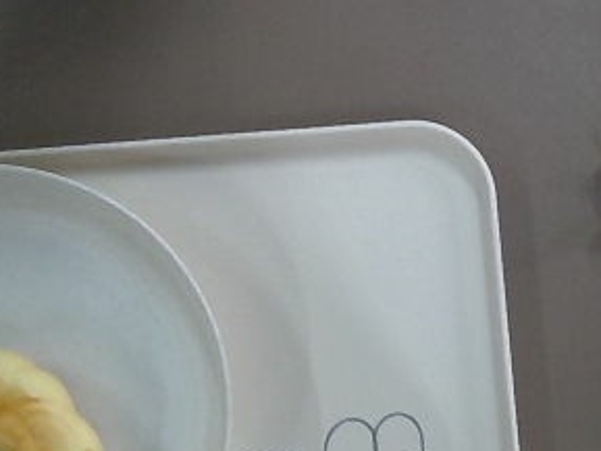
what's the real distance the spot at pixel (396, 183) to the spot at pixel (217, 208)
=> 7.7 centimetres
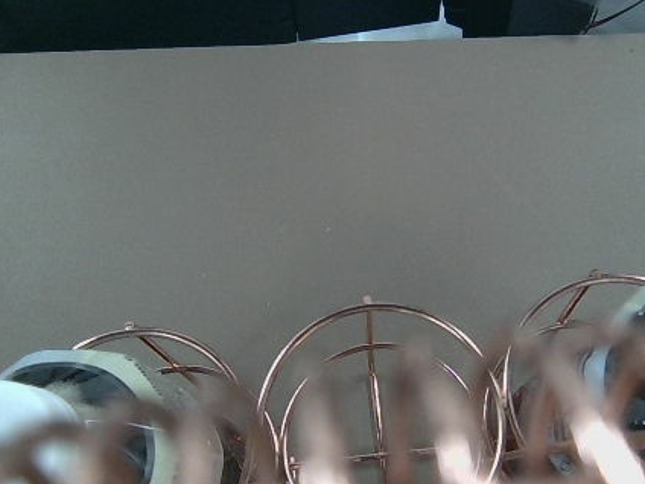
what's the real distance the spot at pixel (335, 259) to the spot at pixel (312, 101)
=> 10.3 centimetres
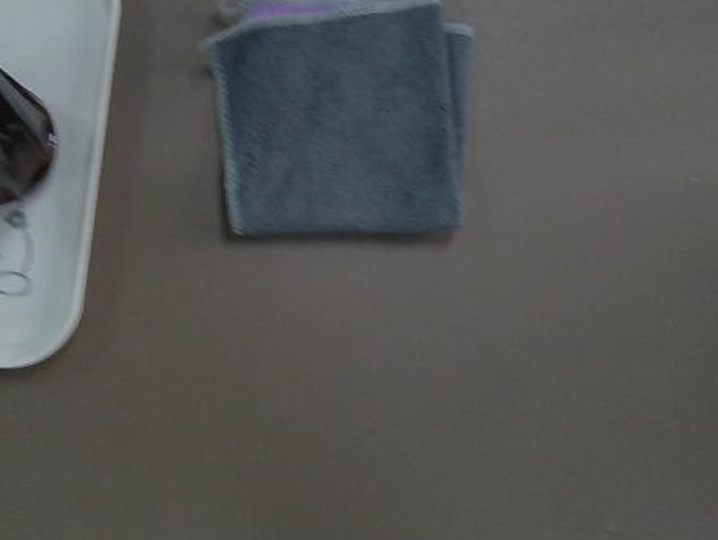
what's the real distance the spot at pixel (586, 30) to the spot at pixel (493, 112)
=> 7.1 centimetres
